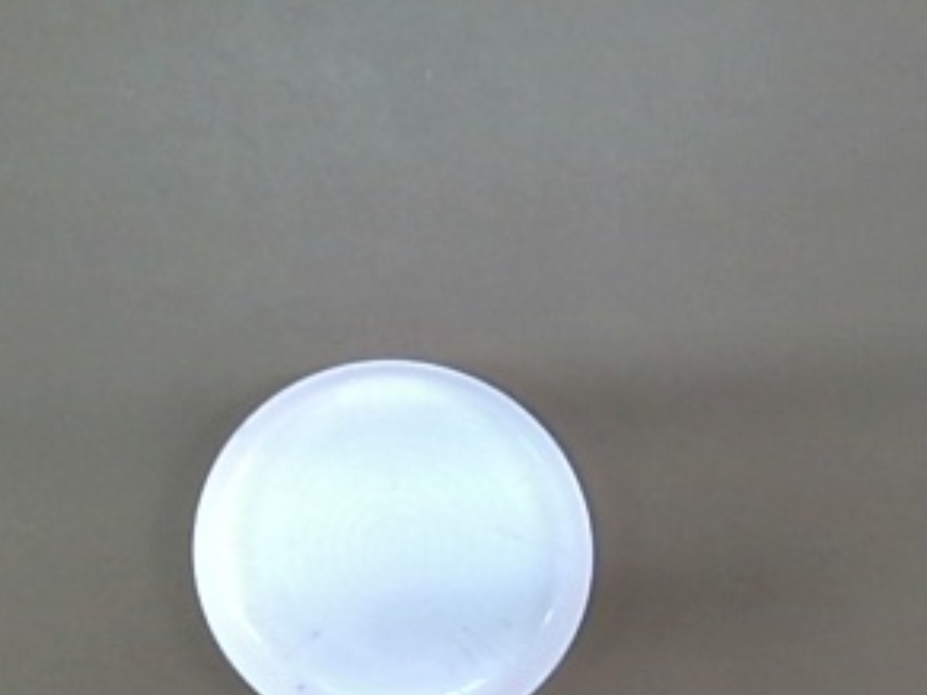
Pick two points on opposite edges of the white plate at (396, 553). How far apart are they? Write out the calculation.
True size: about 18.6 cm
Edge pixels: (192, 553), (594, 553)
Size in the image = 594 - 192 = 402 px
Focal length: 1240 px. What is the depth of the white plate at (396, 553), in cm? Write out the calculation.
Distance = focal length * true size / size in the image = 1240 * 18.6 / 402 = 57.4 cm
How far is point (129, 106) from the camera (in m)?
0.540
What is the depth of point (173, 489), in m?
0.581
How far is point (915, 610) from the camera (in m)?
0.604
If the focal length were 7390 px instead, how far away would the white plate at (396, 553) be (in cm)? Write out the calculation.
Distance = focal length * true size / size in the image = 7390 * 18.6 / 402 = 341.9 cm
